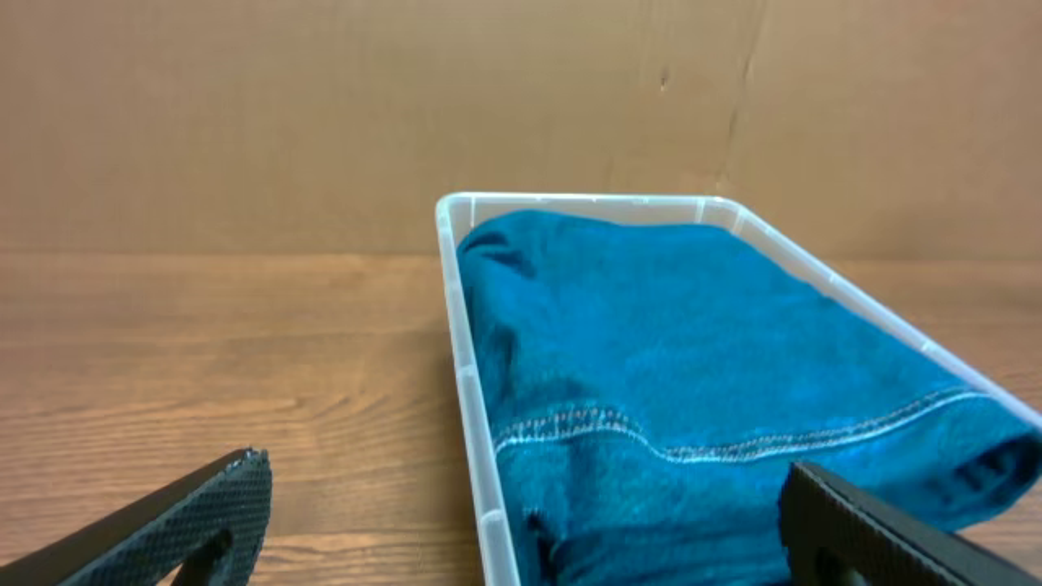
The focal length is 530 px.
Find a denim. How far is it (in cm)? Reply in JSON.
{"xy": [700, 358], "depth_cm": 29.3}
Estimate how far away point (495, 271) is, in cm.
32.8
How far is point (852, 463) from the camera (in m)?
0.226
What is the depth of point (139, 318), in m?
0.483
